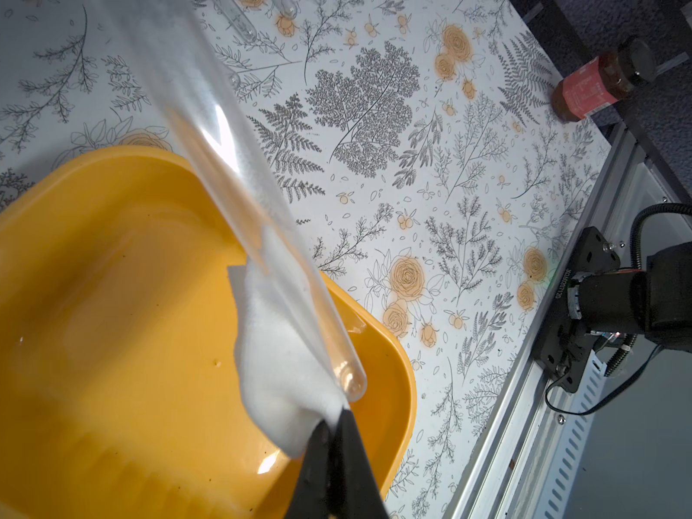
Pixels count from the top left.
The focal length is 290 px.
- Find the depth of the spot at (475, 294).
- 0.318 m
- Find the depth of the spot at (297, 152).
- 0.258 m
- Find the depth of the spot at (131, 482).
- 0.167 m
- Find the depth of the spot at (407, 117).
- 0.314 m
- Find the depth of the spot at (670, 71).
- 0.423 m
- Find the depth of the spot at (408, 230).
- 0.295 m
